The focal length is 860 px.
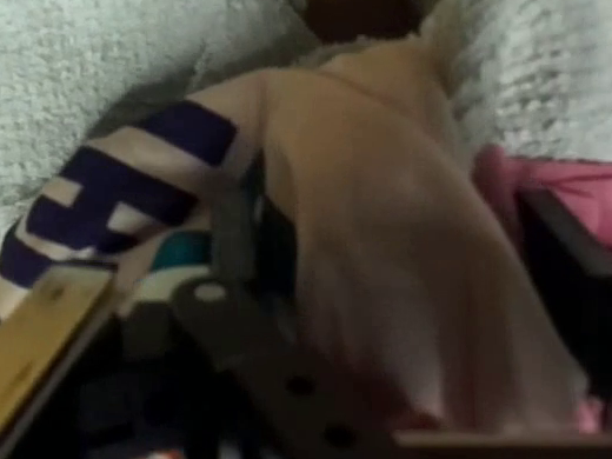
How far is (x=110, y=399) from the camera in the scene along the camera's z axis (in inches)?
4.43

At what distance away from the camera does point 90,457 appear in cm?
11.3

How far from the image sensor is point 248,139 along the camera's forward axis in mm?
167

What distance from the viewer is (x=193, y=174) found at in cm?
16.7

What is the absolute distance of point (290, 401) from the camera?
93 mm

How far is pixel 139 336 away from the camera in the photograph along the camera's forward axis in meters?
0.118

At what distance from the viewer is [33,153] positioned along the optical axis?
0.194 meters

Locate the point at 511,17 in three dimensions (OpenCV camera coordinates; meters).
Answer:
(0.038, -0.039, 0.160)

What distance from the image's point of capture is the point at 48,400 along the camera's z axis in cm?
10.0

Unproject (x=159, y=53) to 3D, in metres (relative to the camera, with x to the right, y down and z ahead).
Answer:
(-0.033, -0.039, 0.189)

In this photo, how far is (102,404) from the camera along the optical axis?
0.112 meters

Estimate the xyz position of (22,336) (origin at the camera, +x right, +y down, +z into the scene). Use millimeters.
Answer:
(-36, 14, 110)
